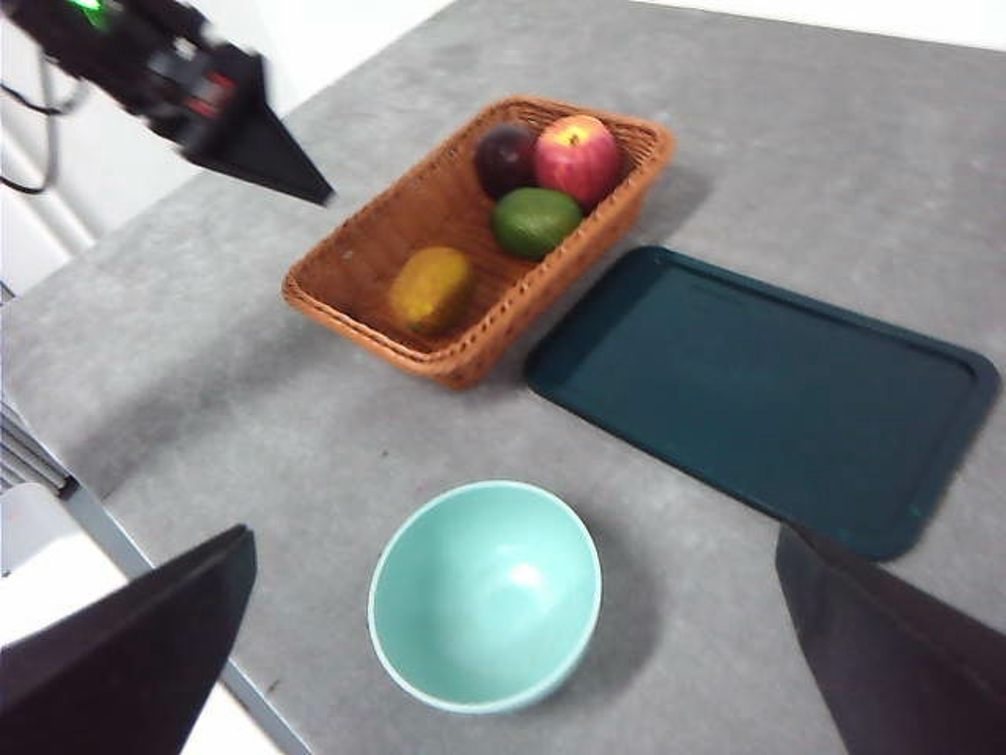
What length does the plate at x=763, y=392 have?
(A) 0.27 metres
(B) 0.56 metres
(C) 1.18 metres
A
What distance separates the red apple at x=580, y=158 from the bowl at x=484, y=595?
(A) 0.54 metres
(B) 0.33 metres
B
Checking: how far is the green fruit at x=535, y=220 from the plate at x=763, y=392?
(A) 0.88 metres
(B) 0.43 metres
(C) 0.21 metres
C
